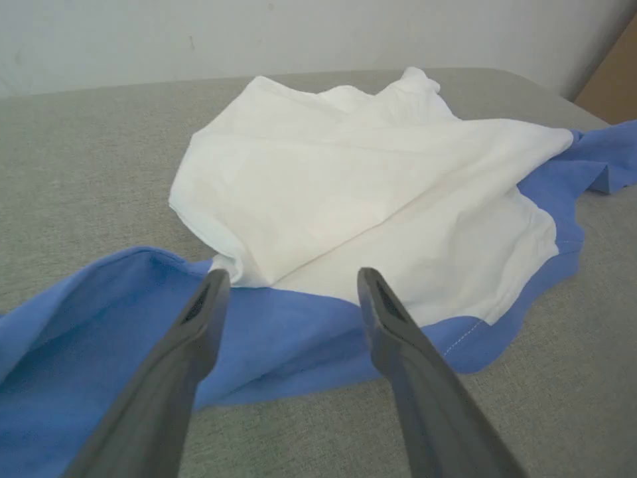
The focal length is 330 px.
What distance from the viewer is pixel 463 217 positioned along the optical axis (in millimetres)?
212

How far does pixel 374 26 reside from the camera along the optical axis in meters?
0.567

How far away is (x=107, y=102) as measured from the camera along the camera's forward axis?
1.008ft

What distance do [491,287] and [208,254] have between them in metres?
0.168

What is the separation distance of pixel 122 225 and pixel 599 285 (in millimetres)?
342

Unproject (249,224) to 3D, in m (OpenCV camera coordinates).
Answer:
(-0.040, -0.008, 0.190)

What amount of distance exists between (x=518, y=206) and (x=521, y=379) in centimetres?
12.6

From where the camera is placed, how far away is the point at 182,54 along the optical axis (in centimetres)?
47.9

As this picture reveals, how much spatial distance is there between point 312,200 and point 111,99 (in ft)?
0.837

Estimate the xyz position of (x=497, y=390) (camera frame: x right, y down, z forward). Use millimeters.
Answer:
(100, 85, 186)

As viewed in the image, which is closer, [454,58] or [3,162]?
[3,162]

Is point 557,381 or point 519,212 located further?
point 519,212

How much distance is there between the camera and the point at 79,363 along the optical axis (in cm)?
13.3

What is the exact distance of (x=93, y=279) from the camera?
0.398ft

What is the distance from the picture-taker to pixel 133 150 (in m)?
0.255

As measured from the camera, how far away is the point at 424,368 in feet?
0.222

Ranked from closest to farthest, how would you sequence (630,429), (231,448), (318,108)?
(231,448), (630,429), (318,108)

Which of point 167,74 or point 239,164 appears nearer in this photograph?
point 239,164

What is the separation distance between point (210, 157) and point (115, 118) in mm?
151

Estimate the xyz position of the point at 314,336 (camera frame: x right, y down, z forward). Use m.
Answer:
(-0.002, 0.045, 0.150)

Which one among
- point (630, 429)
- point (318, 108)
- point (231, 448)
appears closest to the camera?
point (231, 448)

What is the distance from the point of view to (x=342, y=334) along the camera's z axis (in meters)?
0.158

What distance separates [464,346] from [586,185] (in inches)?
9.05
